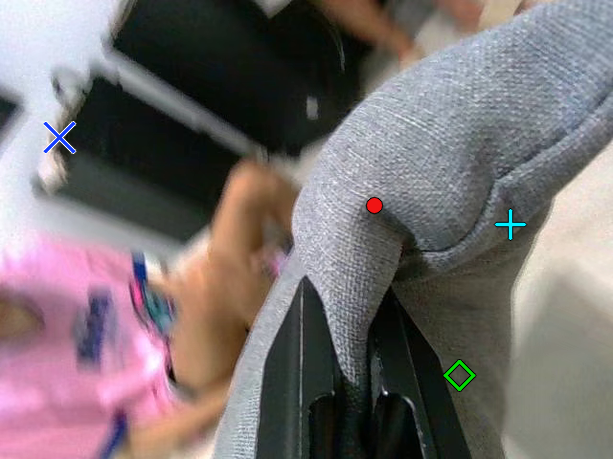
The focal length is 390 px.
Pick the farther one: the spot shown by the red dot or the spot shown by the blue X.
spot shown by the blue X

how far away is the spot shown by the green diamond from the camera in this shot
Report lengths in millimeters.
107

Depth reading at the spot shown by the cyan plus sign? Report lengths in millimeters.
77

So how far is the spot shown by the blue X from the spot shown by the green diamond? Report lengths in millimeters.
1356

